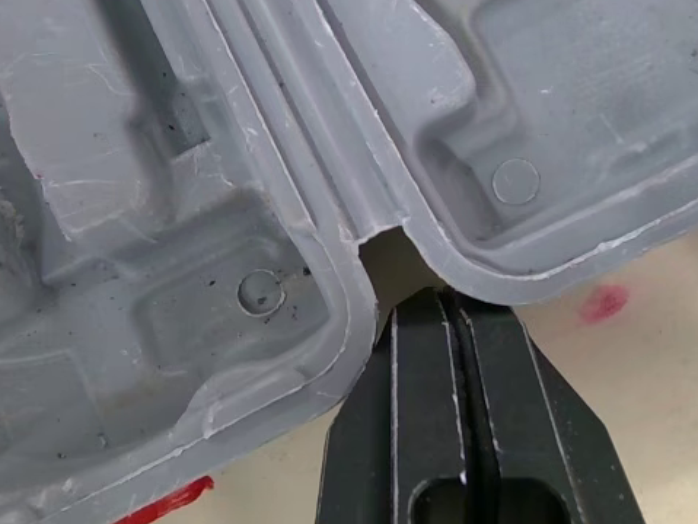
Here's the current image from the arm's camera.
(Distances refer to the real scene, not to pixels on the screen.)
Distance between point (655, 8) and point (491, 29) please The distance is about 29 mm.
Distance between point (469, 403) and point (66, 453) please The distance is about 77 mm.
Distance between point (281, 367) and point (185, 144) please The distance is about 44 mm.
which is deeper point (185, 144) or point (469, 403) Point (185, 144) is further away.
